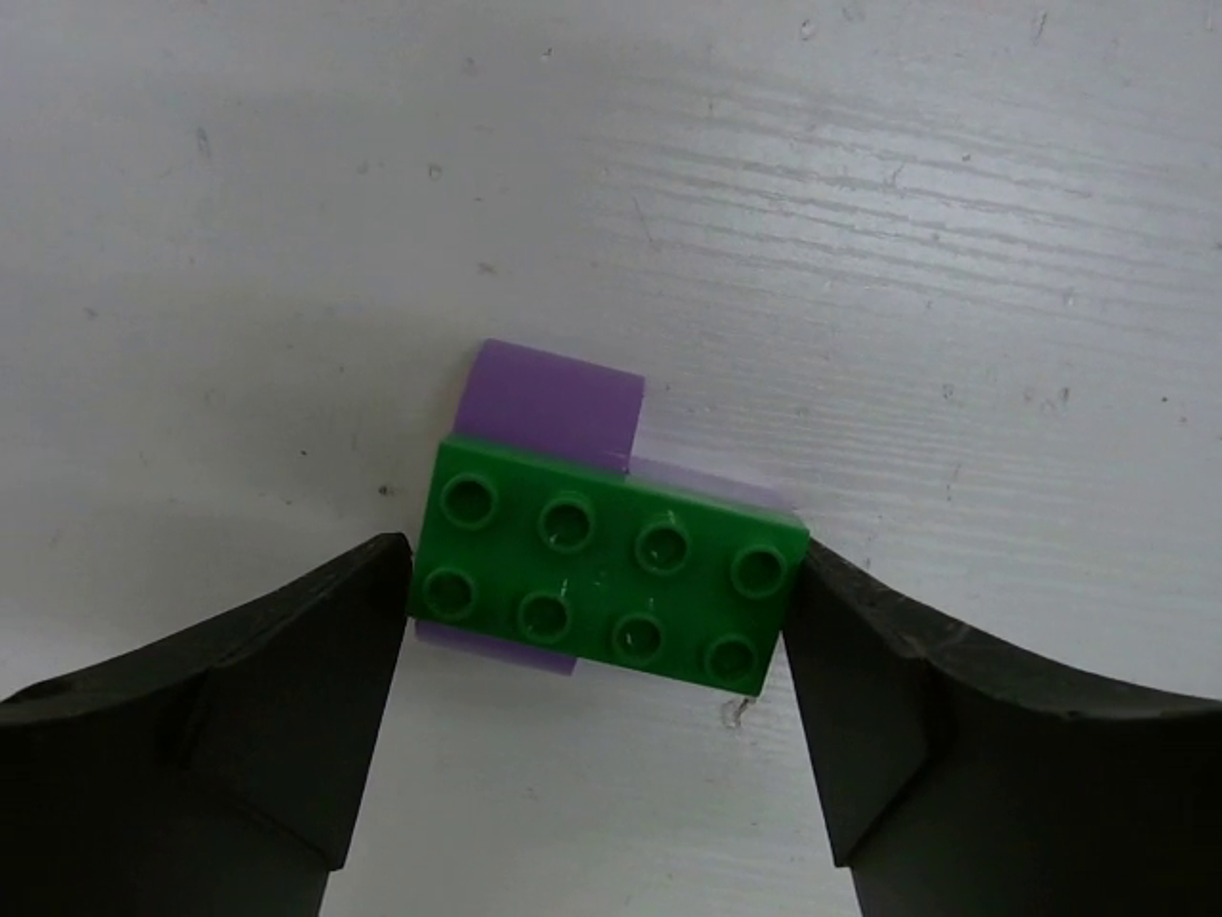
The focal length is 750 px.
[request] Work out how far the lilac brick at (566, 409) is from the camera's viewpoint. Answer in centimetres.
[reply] That's 13.0cm.
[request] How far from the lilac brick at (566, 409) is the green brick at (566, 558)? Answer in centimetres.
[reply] Around 2.6cm.
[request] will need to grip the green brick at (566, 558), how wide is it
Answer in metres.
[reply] Around 0.031m across.
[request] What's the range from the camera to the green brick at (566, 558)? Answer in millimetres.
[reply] I'd say 122mm.
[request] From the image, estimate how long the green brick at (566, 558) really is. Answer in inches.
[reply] It comes to about 2.4in.
